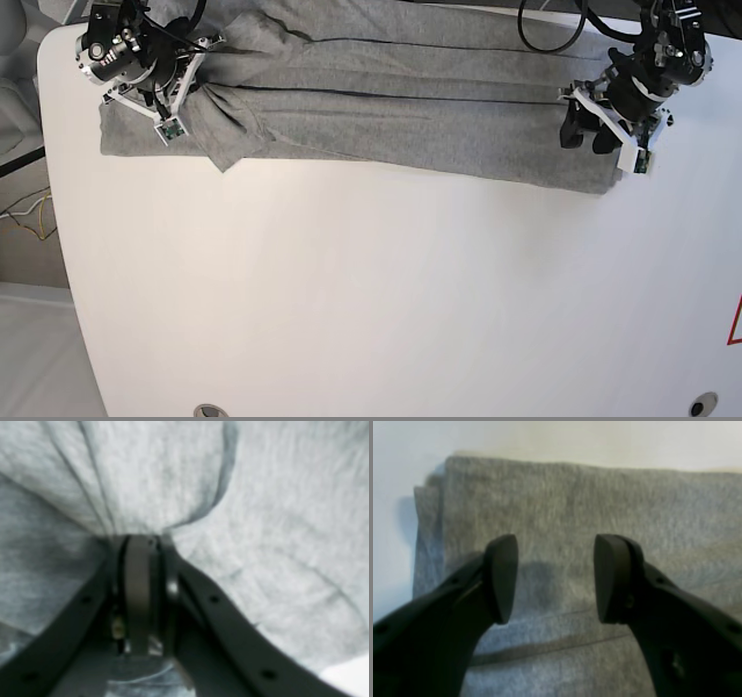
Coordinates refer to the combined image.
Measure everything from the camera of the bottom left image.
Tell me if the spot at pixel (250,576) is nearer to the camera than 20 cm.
Yep.
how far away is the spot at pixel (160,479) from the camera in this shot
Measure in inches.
Around 5.0 in.
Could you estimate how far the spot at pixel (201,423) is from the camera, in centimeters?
Around 12.3 cm.
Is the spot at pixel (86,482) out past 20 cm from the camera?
Nope.
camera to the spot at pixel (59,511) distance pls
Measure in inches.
Around 4.9 in.
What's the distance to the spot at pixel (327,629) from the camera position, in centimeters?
Around 15.3 cm.
